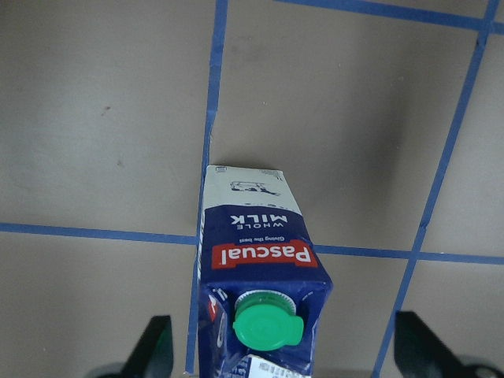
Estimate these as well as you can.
| the carton @ (261,261) distance from fingertips | 5 centimetres. |
